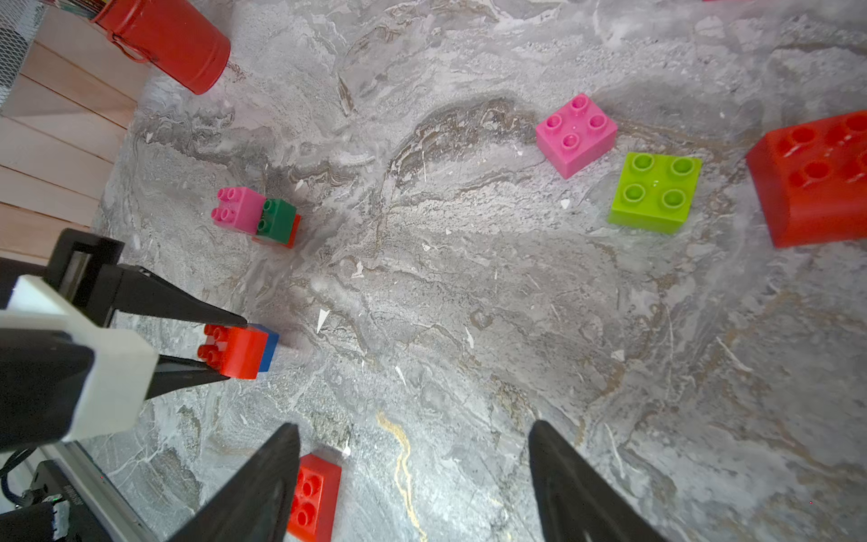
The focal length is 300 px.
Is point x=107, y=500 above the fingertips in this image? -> No.
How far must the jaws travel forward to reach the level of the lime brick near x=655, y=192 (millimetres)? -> 94 mm.
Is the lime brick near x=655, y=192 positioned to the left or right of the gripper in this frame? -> Right.
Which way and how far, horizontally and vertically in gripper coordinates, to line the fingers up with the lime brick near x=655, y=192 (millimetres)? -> Right 122 mm, up 51 mm.
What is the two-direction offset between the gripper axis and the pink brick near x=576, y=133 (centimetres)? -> Right 9.1 cm, up 7.4 cm.
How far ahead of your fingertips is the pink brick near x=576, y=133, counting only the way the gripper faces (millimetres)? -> 127 mm.
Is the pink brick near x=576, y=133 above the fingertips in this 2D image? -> Yes.
